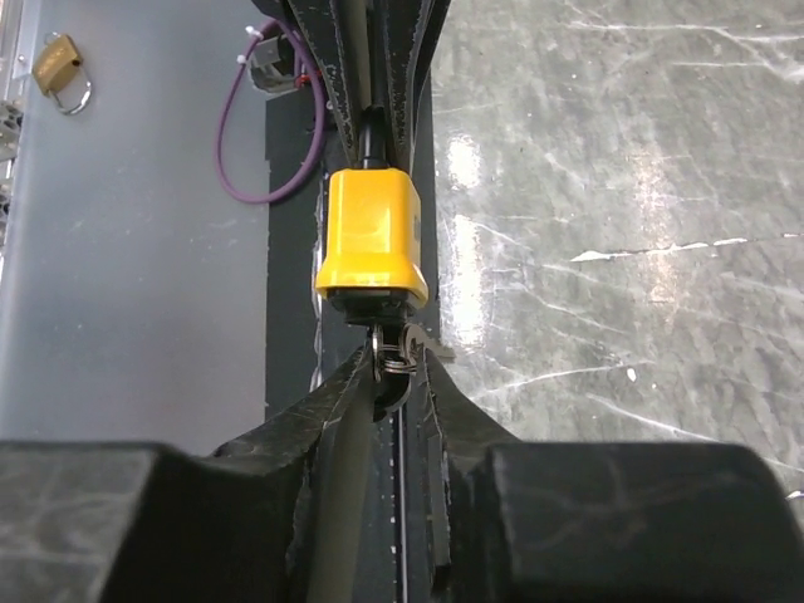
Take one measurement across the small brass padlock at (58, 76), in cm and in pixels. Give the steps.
Real size ≈ 6.0 cm
Edge pixels: (39, 86), (82, 64)
Size in pixels = √((82 - 39)² + (86 - 64)²) = 48 px
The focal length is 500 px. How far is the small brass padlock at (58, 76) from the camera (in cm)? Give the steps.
Distance = focal length × real size / size in pixels = 500 × 6.0 / 48 = 62.5 cm
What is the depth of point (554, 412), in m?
0.343
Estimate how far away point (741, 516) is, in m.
0.031
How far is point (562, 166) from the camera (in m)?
0.376
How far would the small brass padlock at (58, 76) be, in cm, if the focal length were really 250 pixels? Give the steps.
Distance = focal length × real size / size in pixels = 250 × 6.0 / 48 = 31.2 cm
